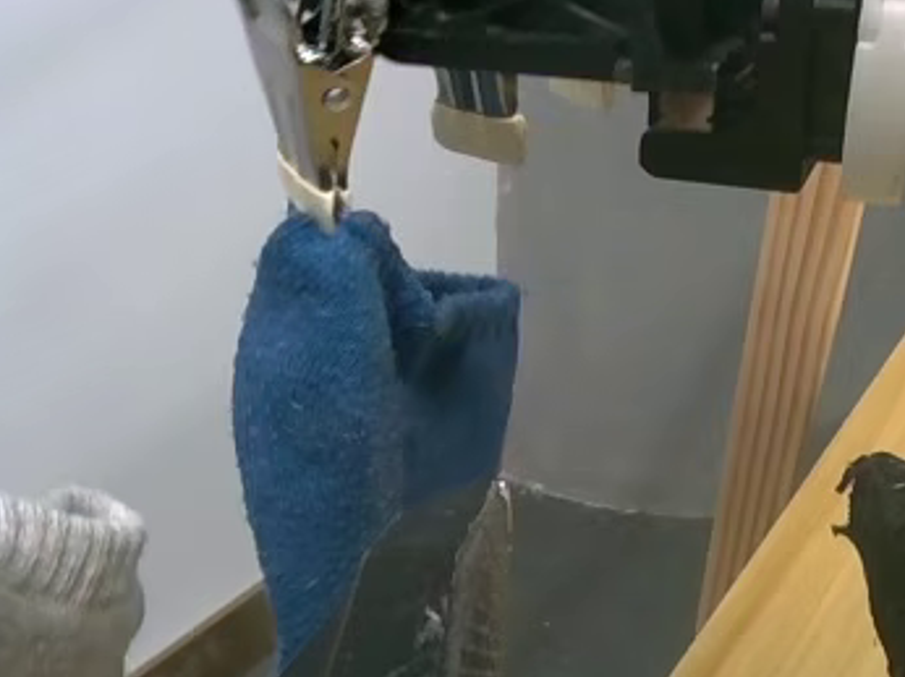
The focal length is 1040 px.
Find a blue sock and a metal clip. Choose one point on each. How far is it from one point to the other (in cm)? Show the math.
Blue sock: at (377, 362), depth ≈ 18.1 cm
Metal clip: at (312, 98), depth ≈ 15.6 cm
Gap in the image plane ≈ 3.9 cm
Depth gap = 18.1 − 15.6 = 2.5 cm
Distance = √(gap in the image plane² + depth gap²) = √(3.9² + 2.5²) = 4.6 cm
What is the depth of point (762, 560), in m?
0.374
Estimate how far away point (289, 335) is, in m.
0.177
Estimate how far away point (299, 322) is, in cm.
17.6
